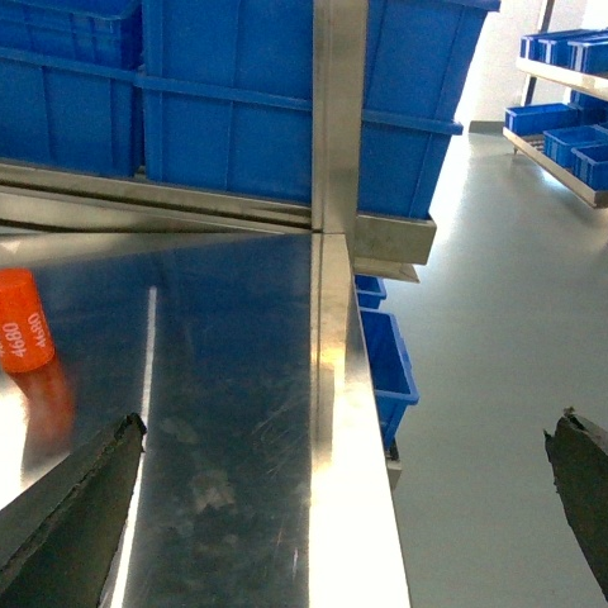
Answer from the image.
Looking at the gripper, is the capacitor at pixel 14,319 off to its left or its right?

Left

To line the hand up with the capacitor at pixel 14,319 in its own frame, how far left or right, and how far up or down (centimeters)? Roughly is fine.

Left by 25cm and down by 15cm

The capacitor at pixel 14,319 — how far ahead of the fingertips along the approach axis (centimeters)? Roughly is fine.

29cm

